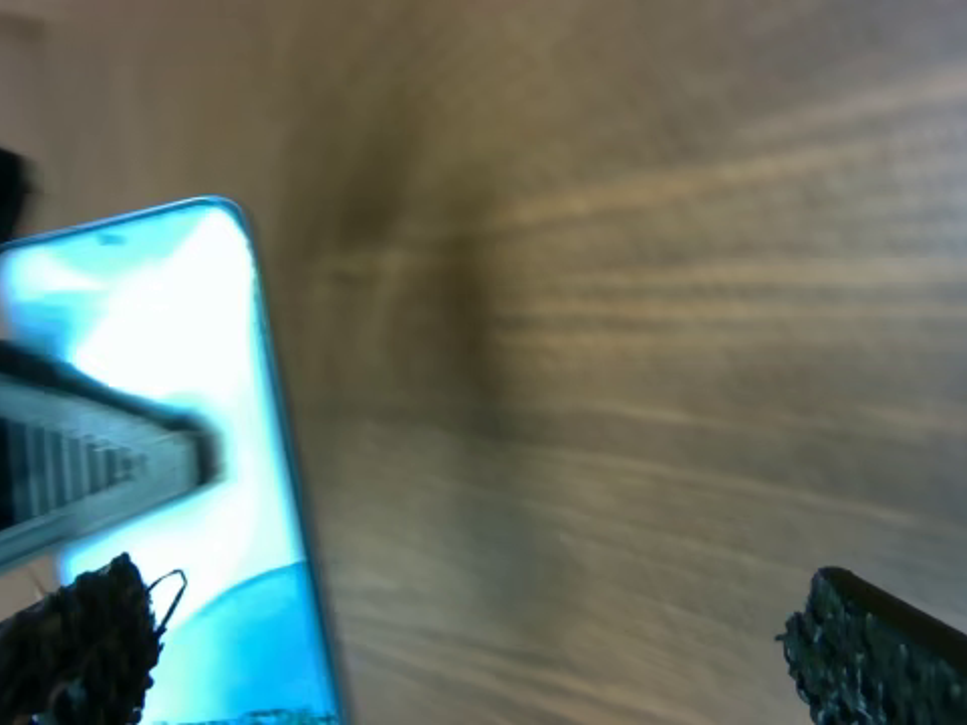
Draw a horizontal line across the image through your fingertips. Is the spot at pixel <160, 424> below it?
no
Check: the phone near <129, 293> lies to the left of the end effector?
yes
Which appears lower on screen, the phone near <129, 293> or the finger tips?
the finger tips
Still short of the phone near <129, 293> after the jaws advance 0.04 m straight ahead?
yes
